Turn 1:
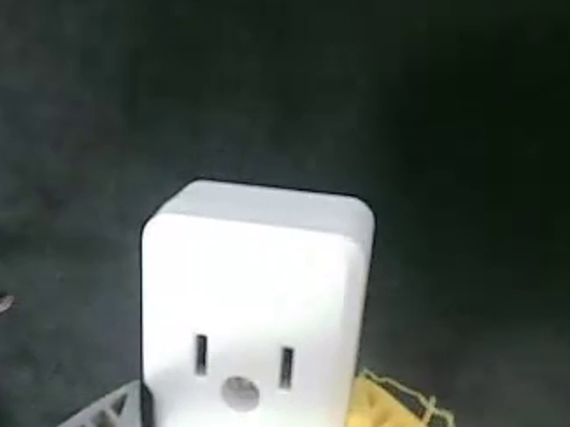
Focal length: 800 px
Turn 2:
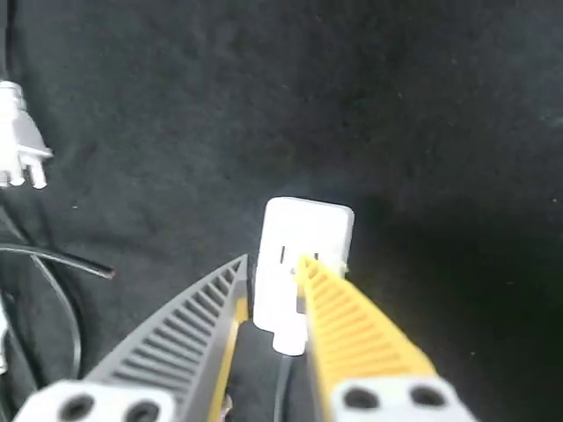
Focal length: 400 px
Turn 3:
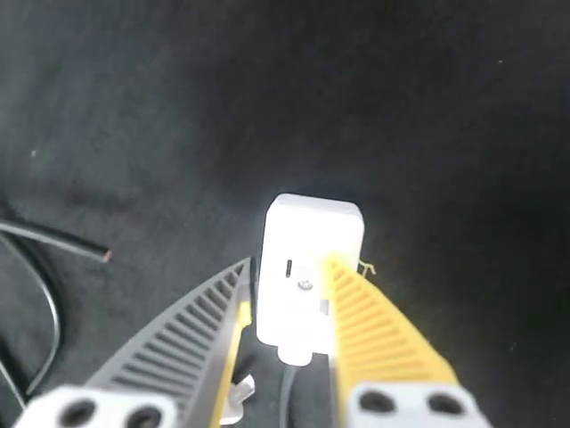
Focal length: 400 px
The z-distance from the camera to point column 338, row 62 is 12.1 centimeters.
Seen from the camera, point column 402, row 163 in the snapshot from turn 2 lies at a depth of 15.3 centimeters.
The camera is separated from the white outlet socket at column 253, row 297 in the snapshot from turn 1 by 11.6 centimeters.
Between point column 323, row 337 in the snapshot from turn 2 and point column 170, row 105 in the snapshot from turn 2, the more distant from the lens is point column 170, row 105 in the snapshot from turn 2.
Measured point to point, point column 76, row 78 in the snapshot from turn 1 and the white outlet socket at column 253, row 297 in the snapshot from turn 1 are 8.3 centimeters apart.
